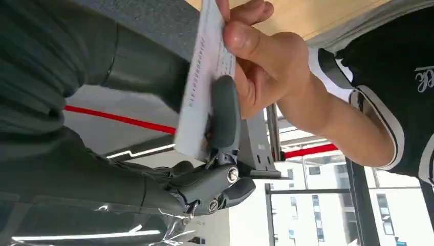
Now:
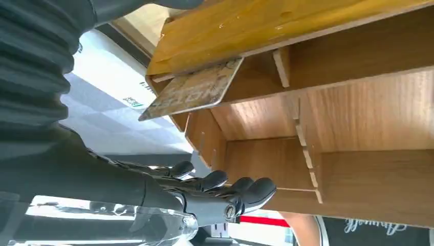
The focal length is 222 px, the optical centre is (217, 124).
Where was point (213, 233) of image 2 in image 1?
[257, 167]
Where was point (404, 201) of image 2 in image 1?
out of view
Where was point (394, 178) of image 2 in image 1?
out of view
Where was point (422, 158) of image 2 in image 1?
out of view
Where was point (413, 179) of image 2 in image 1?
out of view
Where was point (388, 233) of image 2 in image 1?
out of view
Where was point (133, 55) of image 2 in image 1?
out of view
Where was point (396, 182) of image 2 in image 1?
out of view
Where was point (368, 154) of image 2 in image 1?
out of view
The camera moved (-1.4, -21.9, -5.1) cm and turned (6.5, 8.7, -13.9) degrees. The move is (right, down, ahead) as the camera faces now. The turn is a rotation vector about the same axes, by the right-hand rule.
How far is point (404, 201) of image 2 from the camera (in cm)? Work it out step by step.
Same point in image 1: out of view, so can't triangulate
Depth by eye: about 17.6 cm
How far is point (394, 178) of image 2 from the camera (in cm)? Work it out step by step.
Same point in image 1: out of view, so can't triangulate
Depth by eye: about 18.6 cm
